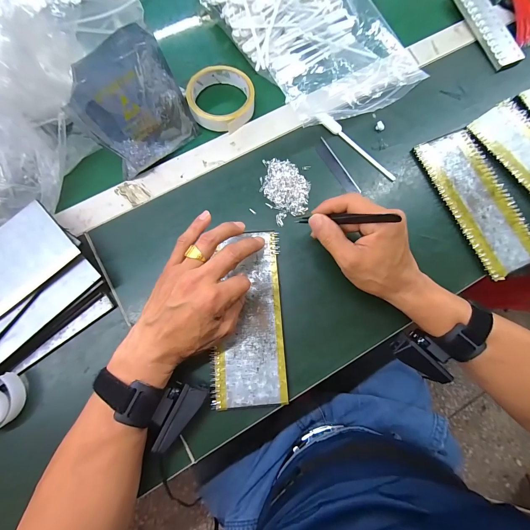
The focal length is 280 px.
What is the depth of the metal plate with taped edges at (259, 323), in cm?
32.6
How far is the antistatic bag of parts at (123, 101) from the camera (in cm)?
31.8
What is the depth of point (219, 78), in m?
0.37
